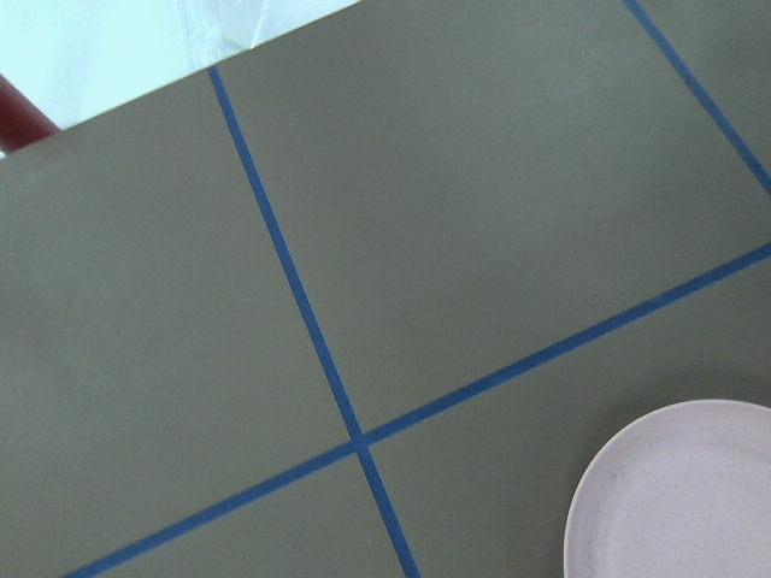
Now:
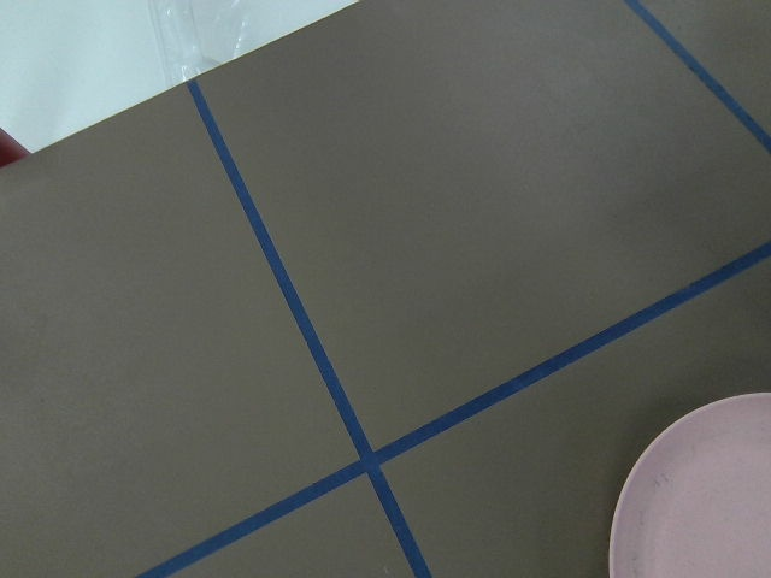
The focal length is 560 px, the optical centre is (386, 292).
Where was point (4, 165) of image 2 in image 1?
[35, 140]
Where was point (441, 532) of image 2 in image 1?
[418, 506]
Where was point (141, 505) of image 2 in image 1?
[154, 467]
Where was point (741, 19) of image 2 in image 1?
[741, 35]
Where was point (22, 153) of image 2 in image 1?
[52, 129]
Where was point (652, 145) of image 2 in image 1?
[642, 157]
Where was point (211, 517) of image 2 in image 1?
[216, 481]
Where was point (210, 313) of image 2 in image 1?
[220, 297]
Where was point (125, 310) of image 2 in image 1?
[143, 290]
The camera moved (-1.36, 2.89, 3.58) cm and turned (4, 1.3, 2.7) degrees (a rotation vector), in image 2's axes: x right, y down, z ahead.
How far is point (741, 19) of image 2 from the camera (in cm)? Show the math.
In image 1: (741, 35)
Lens distortion: small
With the camera's turn undone = (741, 35) rotated by (-4, -1.3, -2.7) degrees = (702, 69)
Parallax in y = 69 - 19 = 50 px
Pixels from centre = 69 - 292 = -223 px
Depth = (focal length × move down - pixels from centre × move ahead) / parallax = (560 × 2.89 - (-223) × 3.58) / 50 = (1618.4 - (-798.34)) / 50 = 2416.74 / 50 = 48.3 cm
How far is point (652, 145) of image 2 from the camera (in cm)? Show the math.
In image 1: (642, 157)
Lens distortion: small
With the camera's turn undone = (642, 157) rotated by (-4, -1.3, -2.7) degrees = (618, 188)
Parallax in y = 188 - 145 = 43 px
Pixels from centre = 188 - 292 = -104 px
Depth = (focal length × move down - pixels from centre × move ahead) / parallax = (560 × 2.89 - (-104) × 3.58) / 43 = (1618.4 - (-372.32)) / 43 = 1990.72 / 43 = 46.3 cm
